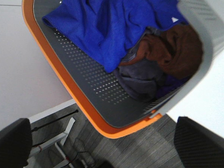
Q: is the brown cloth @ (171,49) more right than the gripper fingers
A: Yep
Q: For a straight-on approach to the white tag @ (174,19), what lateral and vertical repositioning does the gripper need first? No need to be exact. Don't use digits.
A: Six inches right, two inches up
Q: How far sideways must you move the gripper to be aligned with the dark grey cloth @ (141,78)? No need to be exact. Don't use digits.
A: Four inches right
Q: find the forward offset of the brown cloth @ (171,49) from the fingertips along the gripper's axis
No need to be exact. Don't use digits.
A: Eleven inches
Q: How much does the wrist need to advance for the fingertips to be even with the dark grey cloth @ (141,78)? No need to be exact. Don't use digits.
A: Eleven inches
